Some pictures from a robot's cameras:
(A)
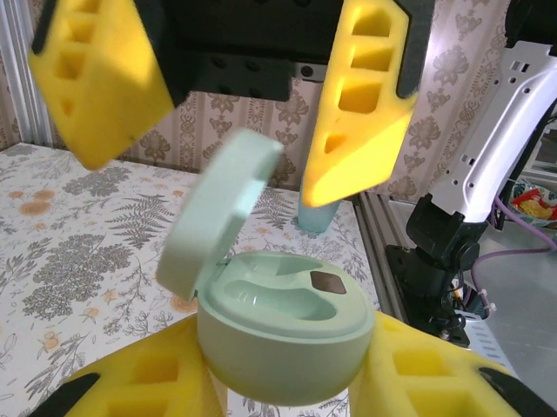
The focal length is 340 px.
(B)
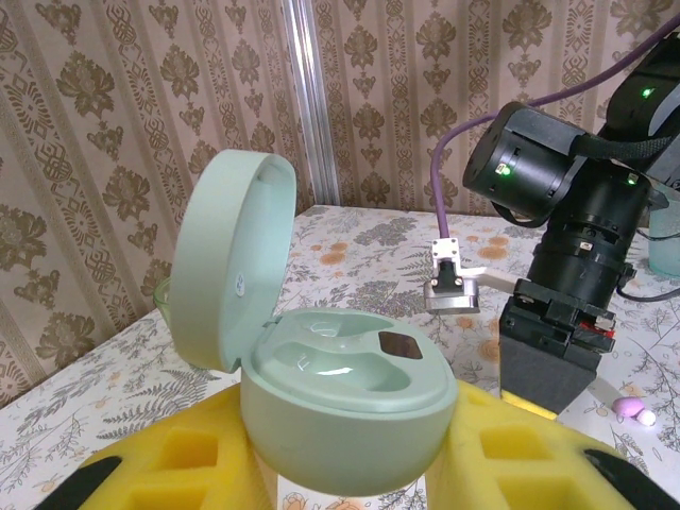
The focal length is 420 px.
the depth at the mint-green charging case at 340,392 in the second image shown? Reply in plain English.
That's 0.069 metres.
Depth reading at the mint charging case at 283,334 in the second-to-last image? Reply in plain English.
0.060 metres from the camera.
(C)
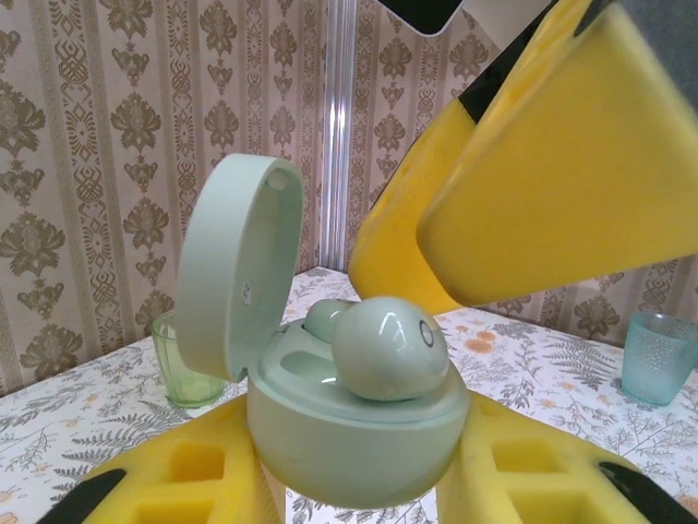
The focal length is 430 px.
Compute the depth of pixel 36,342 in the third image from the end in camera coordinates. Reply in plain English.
Somewhere near 0.337 metres.
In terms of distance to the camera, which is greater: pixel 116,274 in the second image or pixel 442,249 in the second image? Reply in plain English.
The farther one is pixel 116,274 in the second image.
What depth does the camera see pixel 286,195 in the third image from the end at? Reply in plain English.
Close to 0.696 metres.
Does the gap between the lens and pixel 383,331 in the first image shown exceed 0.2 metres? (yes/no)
no
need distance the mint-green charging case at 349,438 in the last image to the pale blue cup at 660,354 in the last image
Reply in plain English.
Around 0.563 metres.
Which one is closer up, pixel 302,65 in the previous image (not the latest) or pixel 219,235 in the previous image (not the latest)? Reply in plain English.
Pretty sure it's pixel 219,235 in the previous image (not the latest).
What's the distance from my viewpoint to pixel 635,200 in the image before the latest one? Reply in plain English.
0.281 metres or so.
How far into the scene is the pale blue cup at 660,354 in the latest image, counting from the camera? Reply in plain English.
Roughly 0.491 metres from the viewpoint.
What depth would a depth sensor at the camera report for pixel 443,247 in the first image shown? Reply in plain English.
Close to 0.414 metres.
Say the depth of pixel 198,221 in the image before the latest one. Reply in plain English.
The camera is 0.070 metres from pixel 198,221 in the image before the latest one.
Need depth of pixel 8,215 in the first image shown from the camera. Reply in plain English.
I'd estimate 0.494 metres.
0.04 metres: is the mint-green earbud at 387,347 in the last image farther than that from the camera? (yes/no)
yes
